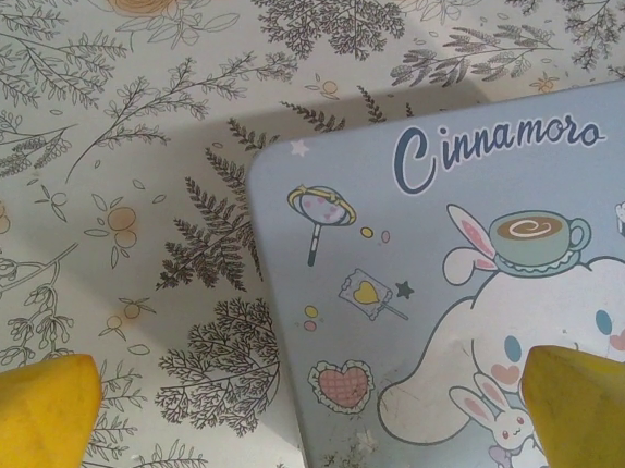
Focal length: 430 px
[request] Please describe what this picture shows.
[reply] The picture shows a pale blue, rounded-corner item printed with the word "Cinnamoro" and a white cartoon character, resting on a plant-patterned surface, with two yellow gripper tips at the lower edges.
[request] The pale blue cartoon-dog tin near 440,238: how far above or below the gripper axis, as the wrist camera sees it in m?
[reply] up 0.005 m
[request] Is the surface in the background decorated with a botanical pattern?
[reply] Yes, it is.
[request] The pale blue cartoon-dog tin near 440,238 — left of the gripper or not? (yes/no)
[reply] no
